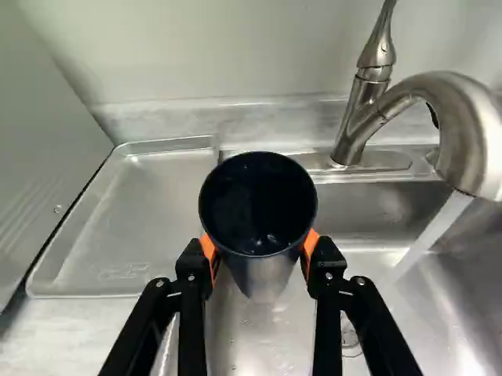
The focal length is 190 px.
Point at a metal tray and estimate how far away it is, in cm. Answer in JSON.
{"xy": [122, 236], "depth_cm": 29.9}
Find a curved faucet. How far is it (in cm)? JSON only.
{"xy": [467, 111], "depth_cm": 12.1}
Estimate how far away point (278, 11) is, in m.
0.28
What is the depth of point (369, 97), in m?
0.26
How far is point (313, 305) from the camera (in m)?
0.41
